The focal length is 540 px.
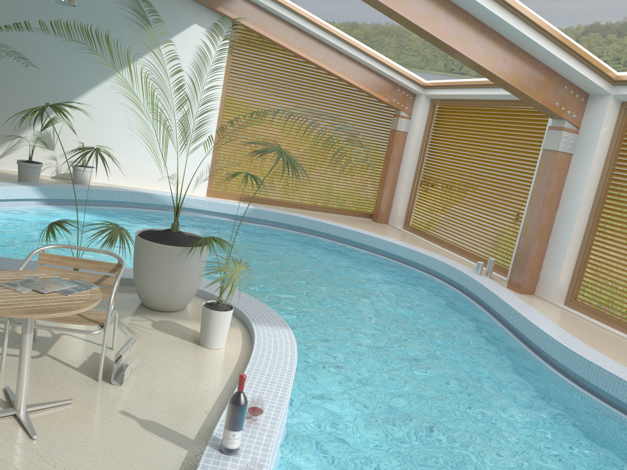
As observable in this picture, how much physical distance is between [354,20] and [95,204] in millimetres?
11421

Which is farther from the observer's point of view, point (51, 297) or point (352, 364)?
point (352, 364)

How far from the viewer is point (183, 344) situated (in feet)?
14.0

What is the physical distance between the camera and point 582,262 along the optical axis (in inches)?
310

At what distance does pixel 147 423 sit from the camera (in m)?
3.14

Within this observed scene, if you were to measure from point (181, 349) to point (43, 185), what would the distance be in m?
6.42

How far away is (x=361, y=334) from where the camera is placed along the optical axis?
6.00m

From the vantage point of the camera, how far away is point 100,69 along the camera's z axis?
10.4 m

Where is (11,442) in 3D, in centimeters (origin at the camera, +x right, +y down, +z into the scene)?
(-153, 105, 275)

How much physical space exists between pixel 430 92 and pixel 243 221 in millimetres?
4925

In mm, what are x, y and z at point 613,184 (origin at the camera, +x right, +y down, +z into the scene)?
(4316, -727, 7819)

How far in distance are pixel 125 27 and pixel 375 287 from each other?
22.9ft

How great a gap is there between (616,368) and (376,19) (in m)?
14.7

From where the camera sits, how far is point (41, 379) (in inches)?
134

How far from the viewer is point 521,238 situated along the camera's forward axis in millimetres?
8347

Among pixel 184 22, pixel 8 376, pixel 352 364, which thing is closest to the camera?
pixel 8 376

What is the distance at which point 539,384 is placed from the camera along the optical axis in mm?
5549

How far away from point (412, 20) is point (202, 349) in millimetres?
4759

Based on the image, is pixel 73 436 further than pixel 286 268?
No

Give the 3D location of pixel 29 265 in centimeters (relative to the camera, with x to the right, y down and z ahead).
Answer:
(-270, 29, 517)

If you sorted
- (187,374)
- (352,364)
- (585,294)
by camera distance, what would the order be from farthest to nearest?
(585,294), (352,364), (187,374)

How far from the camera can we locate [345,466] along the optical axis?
3.53 meters

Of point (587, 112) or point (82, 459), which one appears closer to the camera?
point (82, 459)
